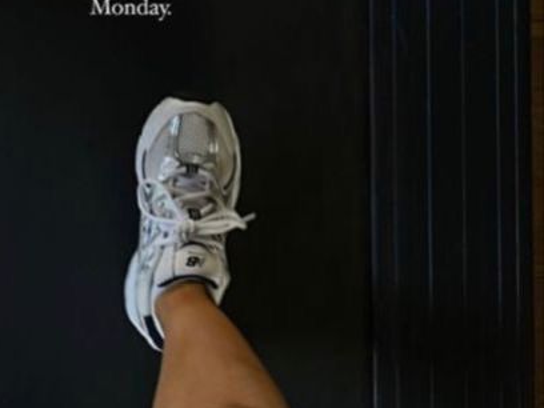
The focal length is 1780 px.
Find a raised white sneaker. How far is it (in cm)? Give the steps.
Pixel: (183, 204)
Opposite edges: (158, 348), (202, 104)
Size in the image = √((202 - 158)² + (348 - 104)²) = 248 px
Real size ≈ 25.0 cm
Distance from the camera = focal length × real size / size in the image = 1780 × 25.0 / 248 = 179.4 cm
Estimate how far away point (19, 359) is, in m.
1.837
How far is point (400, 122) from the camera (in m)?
1.840
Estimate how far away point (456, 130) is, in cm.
184.0
